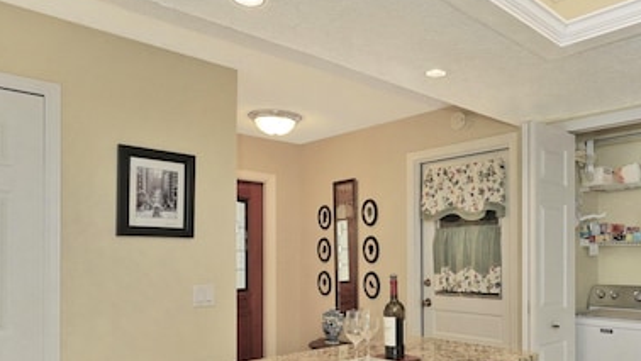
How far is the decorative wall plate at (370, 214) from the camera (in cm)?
466.0
